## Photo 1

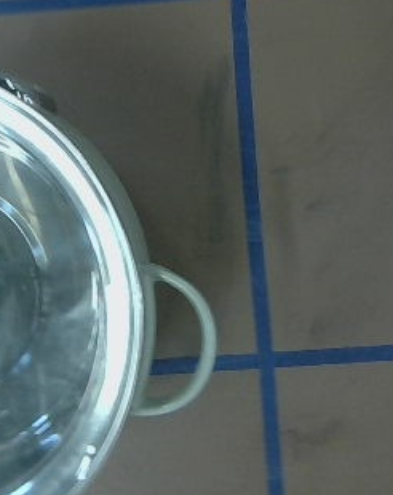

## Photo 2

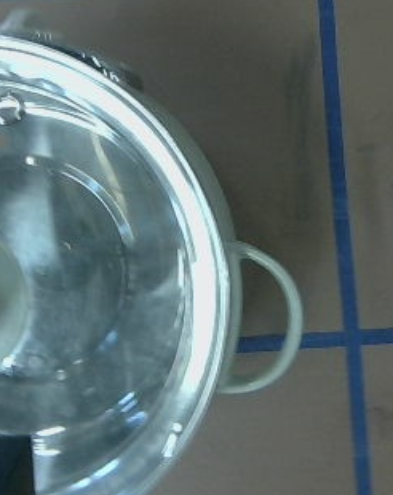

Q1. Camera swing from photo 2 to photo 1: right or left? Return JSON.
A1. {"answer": "right"}

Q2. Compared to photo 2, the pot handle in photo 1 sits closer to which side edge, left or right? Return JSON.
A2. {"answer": "left"}

